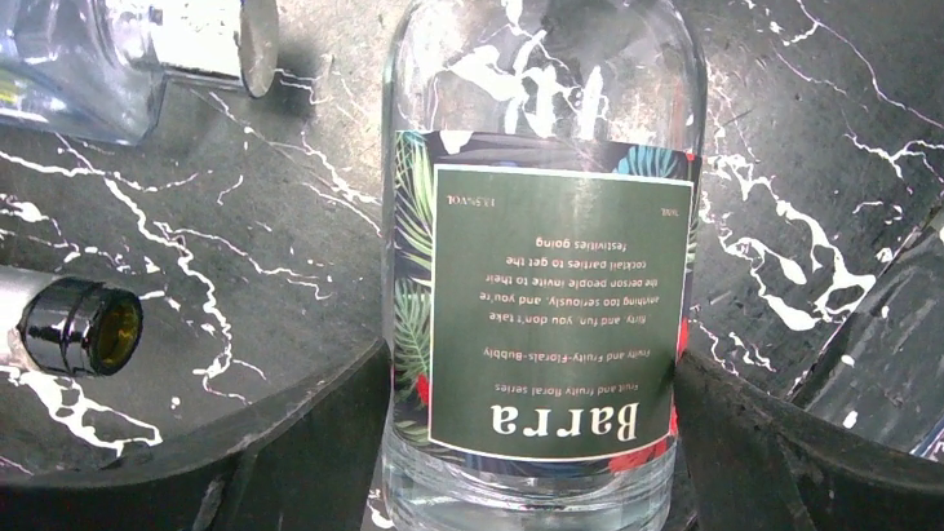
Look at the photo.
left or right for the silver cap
left
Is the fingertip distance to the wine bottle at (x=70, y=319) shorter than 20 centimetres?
yes
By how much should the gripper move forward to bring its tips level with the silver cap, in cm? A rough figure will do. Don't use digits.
six centimetres
